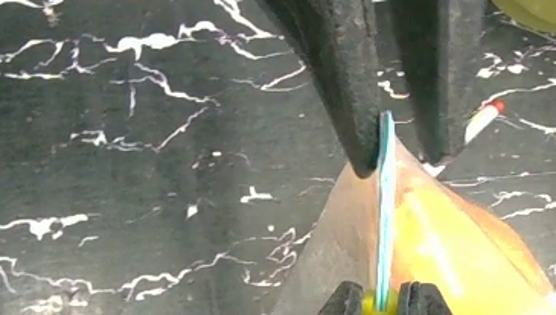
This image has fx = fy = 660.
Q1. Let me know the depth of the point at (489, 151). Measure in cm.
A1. about 39.6 cm

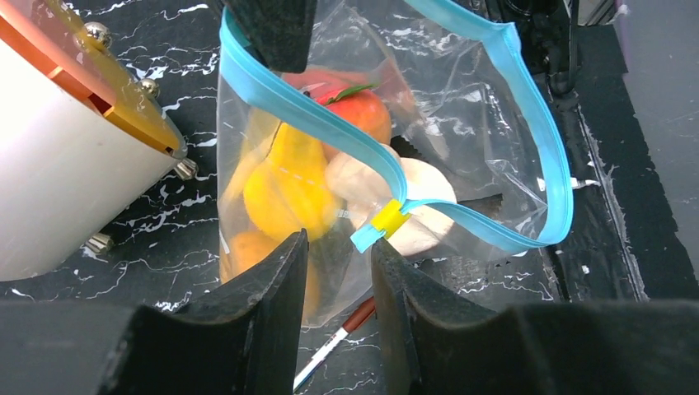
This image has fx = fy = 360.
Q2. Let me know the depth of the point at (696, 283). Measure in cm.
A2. about 33.2 cm

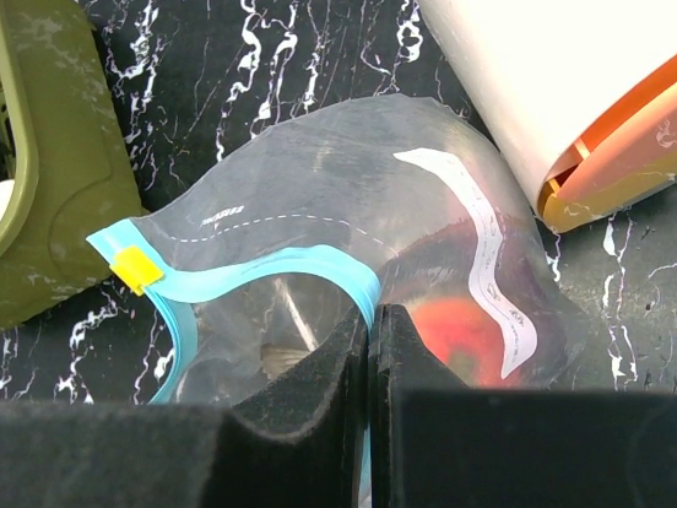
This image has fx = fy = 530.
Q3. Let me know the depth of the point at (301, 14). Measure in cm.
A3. about 55.0 cm

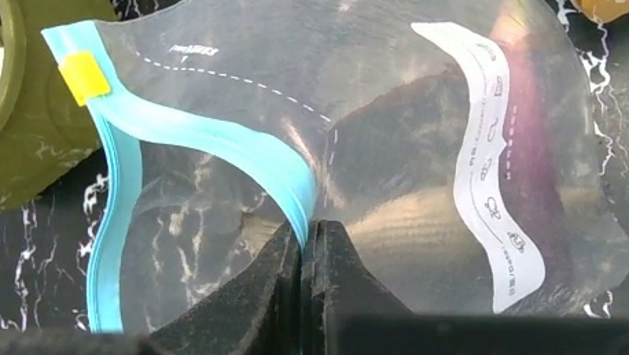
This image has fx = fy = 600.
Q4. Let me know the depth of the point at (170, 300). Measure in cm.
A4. about 19.9 cm

